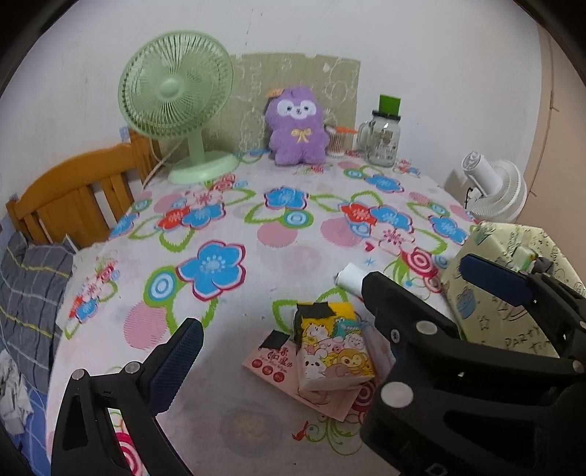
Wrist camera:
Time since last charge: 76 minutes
**Question:** Tell me: the spot at pixel (462, 141) or the spot at pixel (164, 241), which is nearer the camera?
**Answer:** the spot at pixel (164, 241)

**Question:** The fan at (176, 88) — depth? (in millimeters)
**Answer:** 252 millimeters

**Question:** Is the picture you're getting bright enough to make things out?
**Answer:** Yes, the scene is brightly lit and easy to make out.

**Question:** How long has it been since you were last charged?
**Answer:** 76 minutes

**Question:** Determine whether the spot at (348, 275) or the pack at (333, 352) is closer to the camera.
**Answer:** the pack

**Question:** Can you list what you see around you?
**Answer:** I can see a green fan, a purple plush toy, a glass jar with a green lid, a small white fan, a gold-patterned box, some packs and a wooden bench, along with my black gripper.

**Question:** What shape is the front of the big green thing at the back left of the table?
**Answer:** Its front is round, like a disc.

